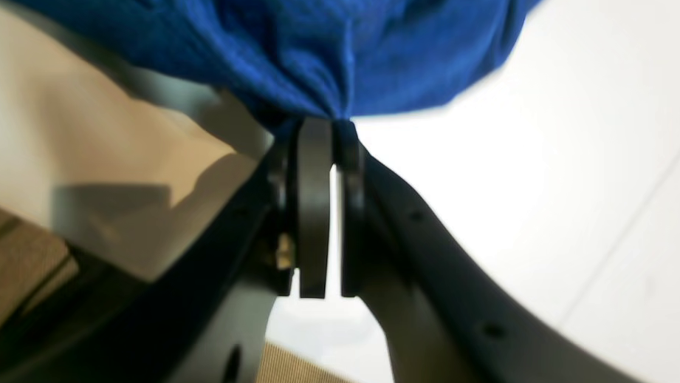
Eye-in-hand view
From the camera's point of view, is the point at (647, 276) more than 30 centimeters away?
No

Identify whichever of the point at (373, 173) and the point at (557, 254) lies farther from the camera.
The point at (557, 254)

In this photo, does the point at (320, 90) lie less than 20 centimeters from the point the shot was taken from?
Yes

i need the depth for the point at (98, 239)
I need it in cm.
16.5 centimeters

So which is further, the point at (354, 285) or the point at (77, 104)?
The point at (77, 104)

Q: distance between the point at (647, 276) and the point at (320, 90) in cm?
21.2 centimeters

